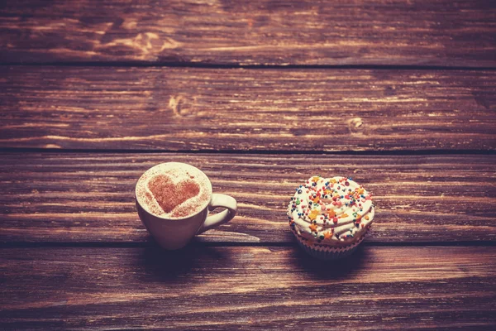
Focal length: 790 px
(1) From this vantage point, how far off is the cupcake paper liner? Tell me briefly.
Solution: Estimated at 74.7 centimetres.
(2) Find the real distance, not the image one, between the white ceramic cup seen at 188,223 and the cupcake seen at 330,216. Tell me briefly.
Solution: Close to 13.2 centimetres.
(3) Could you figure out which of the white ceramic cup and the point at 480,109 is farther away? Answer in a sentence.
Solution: The point at 480,109 is further away.
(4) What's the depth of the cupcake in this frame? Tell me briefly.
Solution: Around 74.1 centimetres.
